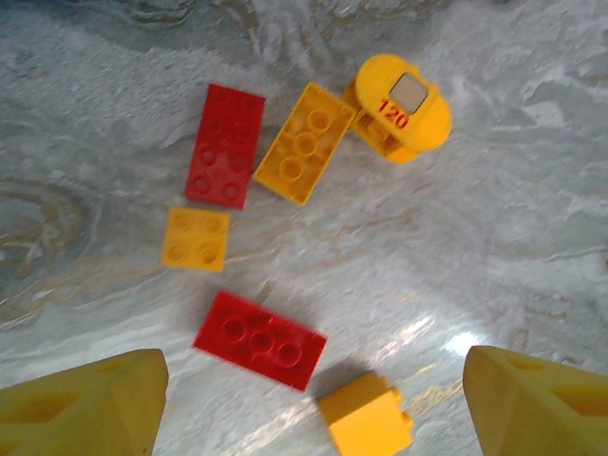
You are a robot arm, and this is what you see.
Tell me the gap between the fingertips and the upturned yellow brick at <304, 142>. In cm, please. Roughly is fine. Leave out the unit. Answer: 14
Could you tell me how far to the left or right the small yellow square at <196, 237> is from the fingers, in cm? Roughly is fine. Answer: 6 to the left
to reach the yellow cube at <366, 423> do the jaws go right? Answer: yes
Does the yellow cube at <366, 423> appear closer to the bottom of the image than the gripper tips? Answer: yes
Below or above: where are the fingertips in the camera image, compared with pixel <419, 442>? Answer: above
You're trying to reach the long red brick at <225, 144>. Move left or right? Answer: left
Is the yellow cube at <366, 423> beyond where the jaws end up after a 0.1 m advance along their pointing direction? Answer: no
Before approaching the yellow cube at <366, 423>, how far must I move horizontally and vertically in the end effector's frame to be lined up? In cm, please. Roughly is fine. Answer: 3 to the right; 10 down
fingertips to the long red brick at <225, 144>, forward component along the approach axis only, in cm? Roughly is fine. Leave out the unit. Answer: 13
